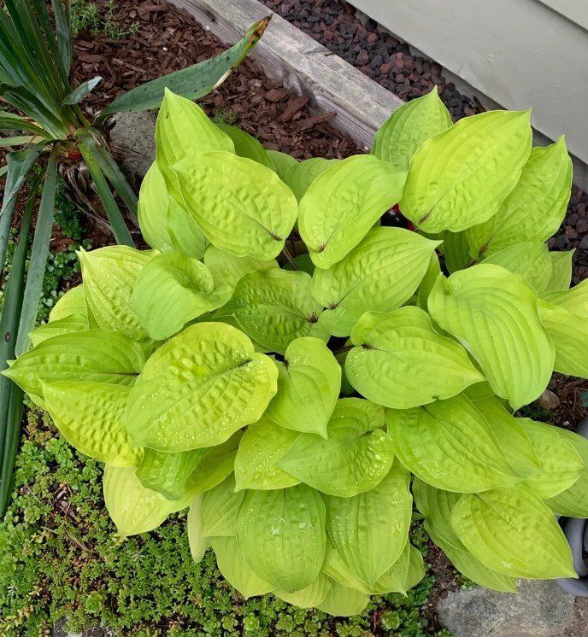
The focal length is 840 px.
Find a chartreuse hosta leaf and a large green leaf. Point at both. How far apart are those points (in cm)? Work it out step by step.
Chartreuse hosta leaf: at (200, 389), depth ≈ 105.4 cm
Large green leaf: at (189, 78), depth ≈ 127.5 cm
Gap across the image ≈ 45.4 cm
Depth gap = 127.5 - 105.4 = 22.1 cm
Total distance = sqrt(gap across the image^2 + depth gap^2) = sqrt(45.4^2 + 22.1^2) = 50.5 cm
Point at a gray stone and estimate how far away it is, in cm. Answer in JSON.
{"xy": [508, 610], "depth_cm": 146.3}
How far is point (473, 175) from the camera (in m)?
1.112
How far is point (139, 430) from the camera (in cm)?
102.8
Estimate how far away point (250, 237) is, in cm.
112.5
